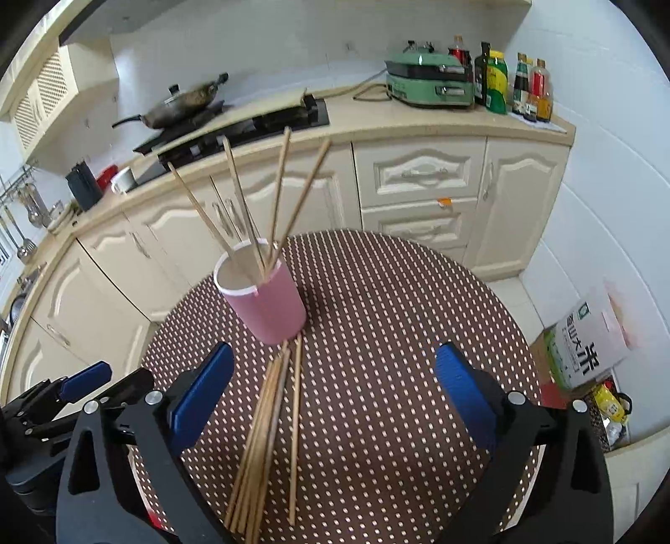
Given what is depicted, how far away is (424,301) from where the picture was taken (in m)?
0.326

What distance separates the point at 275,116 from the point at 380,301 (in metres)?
0.714

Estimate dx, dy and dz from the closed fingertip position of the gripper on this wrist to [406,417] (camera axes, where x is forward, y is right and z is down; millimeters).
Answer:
(105, 75, 116)

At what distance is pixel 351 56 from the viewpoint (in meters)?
0.816

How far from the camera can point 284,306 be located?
0.283 metres

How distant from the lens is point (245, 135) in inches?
27.60

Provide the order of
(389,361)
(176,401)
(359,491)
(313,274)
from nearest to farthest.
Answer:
1. (176,401)
2. (359,491)
3. (389,361)
4. (313,274)

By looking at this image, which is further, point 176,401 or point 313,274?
point 313,274

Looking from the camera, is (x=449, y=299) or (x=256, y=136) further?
(x=256, y=136)

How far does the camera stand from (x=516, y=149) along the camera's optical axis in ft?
1.948

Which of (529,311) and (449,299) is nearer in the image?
(449,299)

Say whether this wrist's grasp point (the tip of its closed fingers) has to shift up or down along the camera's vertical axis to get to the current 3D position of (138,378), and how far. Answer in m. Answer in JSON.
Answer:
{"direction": "down", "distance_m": 0.030}

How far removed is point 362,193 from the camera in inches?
28.66

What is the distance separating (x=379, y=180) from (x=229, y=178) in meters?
0.426

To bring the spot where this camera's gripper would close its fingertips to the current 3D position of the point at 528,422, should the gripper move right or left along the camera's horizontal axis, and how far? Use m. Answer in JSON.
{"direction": "right", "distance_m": 0.057}

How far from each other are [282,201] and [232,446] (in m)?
0.645

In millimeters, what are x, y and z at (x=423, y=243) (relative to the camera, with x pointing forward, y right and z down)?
(887, 320, -107)

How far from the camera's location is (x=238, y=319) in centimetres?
35.6

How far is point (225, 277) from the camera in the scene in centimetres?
27.8

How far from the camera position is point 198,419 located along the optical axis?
0.071 m

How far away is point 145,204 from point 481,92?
4.063ft

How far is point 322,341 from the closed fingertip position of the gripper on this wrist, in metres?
0.191

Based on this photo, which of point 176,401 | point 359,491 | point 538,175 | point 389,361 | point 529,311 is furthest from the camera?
point 529,311

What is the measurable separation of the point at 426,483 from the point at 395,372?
134mm

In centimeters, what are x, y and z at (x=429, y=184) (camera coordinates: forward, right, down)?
(70.7, 28.5, -26.6)

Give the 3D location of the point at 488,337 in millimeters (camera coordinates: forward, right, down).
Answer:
(273, 190, 79)

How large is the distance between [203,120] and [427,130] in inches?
27.96
